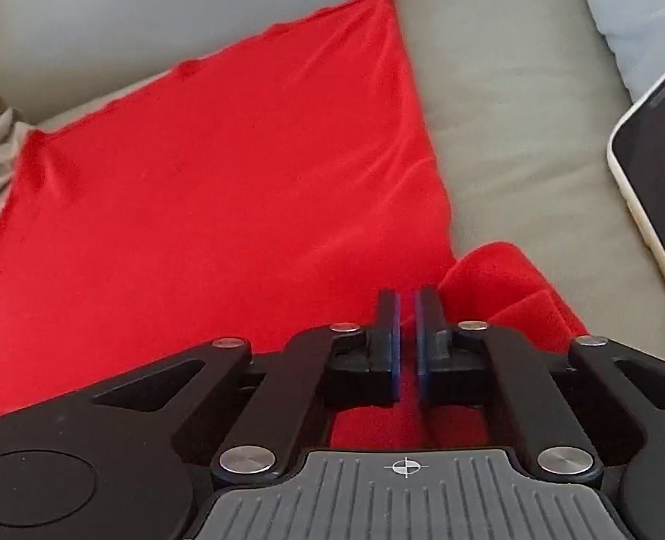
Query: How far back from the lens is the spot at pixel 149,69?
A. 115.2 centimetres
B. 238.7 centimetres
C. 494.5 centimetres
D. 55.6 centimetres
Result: D
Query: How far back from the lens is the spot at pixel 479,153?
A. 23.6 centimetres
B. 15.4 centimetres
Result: A
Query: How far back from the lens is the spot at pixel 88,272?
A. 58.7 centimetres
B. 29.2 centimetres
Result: B
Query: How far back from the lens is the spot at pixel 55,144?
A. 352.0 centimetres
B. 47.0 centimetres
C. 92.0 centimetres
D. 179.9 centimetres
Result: B
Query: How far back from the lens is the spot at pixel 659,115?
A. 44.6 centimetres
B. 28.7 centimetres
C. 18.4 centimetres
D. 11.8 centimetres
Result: C
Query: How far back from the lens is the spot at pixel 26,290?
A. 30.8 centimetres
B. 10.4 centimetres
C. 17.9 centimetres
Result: A
